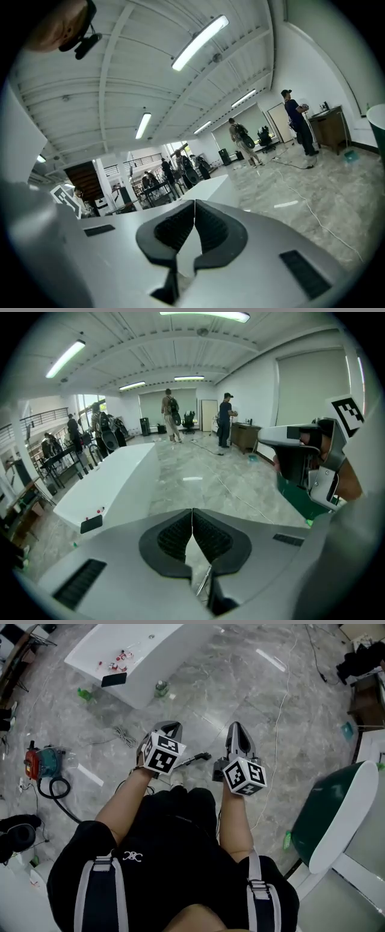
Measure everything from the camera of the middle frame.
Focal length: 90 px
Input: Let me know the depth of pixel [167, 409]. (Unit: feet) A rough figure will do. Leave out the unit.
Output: 9
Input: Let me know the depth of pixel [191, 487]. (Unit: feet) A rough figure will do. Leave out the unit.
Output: 4
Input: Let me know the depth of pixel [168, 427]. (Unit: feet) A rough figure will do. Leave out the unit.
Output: 10
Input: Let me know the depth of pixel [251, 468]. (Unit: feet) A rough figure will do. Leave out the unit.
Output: 6
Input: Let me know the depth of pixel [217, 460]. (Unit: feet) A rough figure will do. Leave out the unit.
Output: 7
